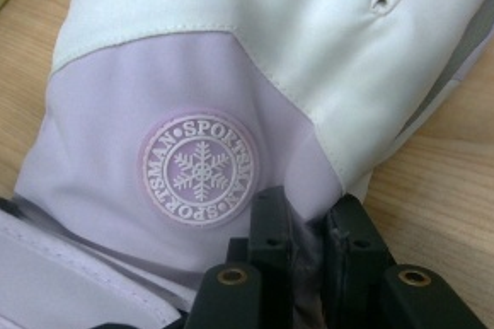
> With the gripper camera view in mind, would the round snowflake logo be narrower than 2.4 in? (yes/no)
yes
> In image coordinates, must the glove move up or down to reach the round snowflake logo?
down
